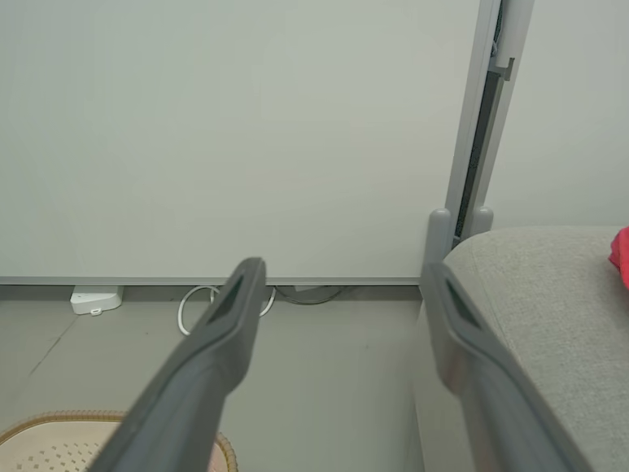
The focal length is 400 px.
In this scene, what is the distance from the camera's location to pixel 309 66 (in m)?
0.596

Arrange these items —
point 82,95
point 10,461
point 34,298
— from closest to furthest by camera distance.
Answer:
point 10,461 < point 82,95 < point 34,298

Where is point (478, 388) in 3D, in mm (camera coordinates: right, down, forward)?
(29, 27, 68)

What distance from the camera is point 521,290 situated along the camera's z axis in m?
0.349

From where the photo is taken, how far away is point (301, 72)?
60.2cm

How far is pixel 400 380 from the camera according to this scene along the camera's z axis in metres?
0.676

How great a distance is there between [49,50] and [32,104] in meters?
0.094

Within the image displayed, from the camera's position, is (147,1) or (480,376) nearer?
(480,376)

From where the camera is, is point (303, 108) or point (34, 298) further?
point (34, 298)

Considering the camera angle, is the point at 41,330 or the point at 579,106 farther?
the point at 41,330

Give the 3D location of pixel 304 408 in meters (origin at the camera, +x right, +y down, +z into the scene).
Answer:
(-0.017, 0.280, 0.637)

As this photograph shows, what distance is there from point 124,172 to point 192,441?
715 millimetres

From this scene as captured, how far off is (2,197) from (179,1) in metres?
0.477

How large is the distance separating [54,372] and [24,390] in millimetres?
50

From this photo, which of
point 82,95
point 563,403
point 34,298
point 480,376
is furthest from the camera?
point 34,298

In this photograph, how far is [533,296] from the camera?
337 millimetres

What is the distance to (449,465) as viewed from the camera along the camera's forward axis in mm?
332

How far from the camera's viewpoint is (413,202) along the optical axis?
70.4cm

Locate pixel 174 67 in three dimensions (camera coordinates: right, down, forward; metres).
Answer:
(-0.206, -0.248, 0.607)

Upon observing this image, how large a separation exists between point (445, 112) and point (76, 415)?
2.117ft

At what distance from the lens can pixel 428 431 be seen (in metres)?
0.416

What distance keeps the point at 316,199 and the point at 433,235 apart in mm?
231

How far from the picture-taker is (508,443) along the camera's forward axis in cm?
5.8
